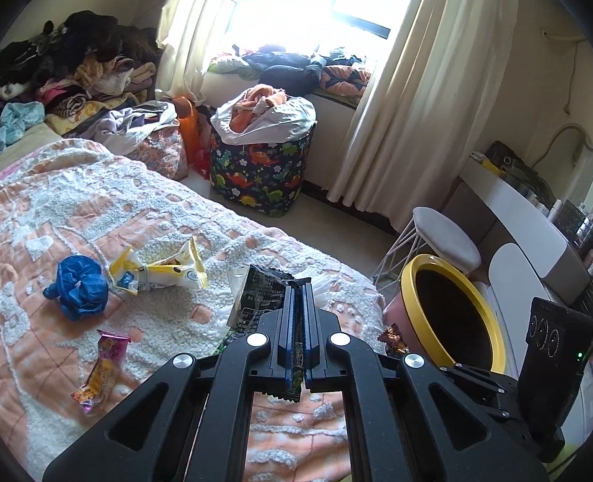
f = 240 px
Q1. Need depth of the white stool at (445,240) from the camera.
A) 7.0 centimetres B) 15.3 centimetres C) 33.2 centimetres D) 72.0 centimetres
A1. D

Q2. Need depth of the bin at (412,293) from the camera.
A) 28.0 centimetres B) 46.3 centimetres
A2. A

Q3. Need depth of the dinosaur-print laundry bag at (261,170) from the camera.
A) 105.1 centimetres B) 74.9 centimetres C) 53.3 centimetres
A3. A

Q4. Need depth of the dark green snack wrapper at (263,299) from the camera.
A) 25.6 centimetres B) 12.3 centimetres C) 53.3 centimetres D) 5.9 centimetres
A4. B

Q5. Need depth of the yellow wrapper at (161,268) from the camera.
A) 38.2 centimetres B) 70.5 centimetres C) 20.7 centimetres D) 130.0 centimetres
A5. C

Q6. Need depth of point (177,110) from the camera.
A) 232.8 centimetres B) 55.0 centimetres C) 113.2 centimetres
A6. C

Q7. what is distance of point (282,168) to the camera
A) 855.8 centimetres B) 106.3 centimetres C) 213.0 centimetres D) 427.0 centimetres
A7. B

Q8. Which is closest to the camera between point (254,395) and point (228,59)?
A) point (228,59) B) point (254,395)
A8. B

